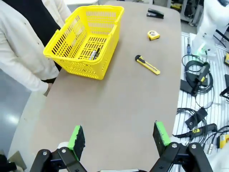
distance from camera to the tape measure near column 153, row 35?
About 66 cm from the camera.

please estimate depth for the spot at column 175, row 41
I'd estimate 66 cm.

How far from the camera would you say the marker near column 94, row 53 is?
Maybe 65 cm.

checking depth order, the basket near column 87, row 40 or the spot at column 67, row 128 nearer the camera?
Going with the spot at column 67, row 128.

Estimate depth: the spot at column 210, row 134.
Approximately 53 cm.

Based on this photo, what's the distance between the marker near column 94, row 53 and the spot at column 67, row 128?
Around 39 cm.

